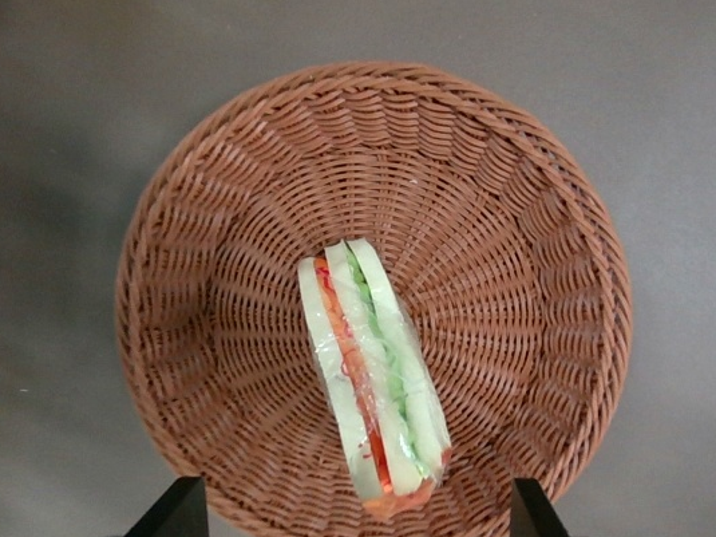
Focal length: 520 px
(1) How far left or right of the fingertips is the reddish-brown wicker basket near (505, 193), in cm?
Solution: I'd say 7.4 cm to the right.
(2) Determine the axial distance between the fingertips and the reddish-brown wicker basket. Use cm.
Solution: The reddish-brown wicker basket: 16.1 cm.
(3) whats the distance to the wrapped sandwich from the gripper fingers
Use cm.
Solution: About 9.8 cm from the wrapped sandwich.
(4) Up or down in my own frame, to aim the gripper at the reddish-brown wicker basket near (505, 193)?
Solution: It's up in the gripper's frame.
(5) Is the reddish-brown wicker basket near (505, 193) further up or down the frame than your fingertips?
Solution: In the frame, the reddish-brown wicker basket near (505, 193) appears further up.
